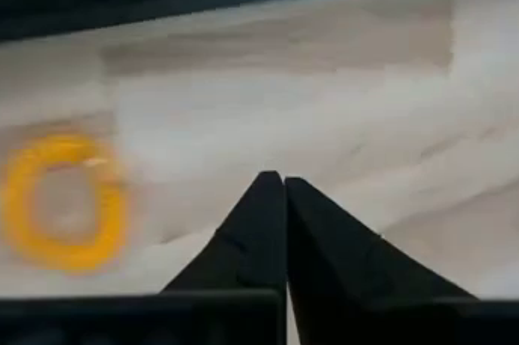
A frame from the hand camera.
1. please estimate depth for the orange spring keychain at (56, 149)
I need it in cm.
Approx. 22.4 centimeters.
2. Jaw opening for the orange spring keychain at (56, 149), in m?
Approx. 0.055 meters.
